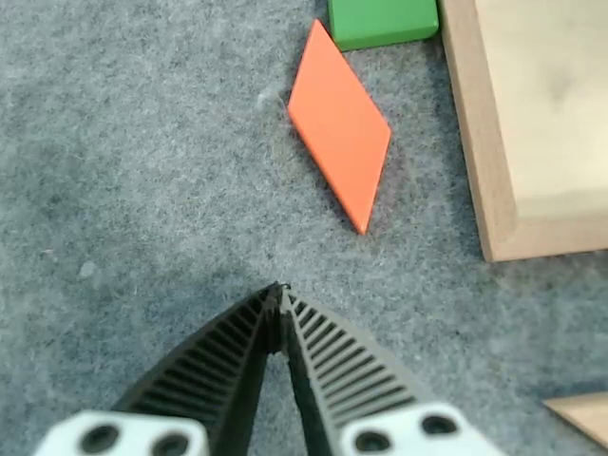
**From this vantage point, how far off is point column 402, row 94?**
About 14.5 cm from the camera.

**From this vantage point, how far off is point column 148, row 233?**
About 15.1 cm from the camera.

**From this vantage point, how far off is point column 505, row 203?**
About 12.8 cm from the camera.

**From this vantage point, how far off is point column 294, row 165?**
About 14.7 cm from the camera.

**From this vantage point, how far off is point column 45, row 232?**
About 15.8 cm from the camera.

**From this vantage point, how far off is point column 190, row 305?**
About 14.4 cm from the camera.

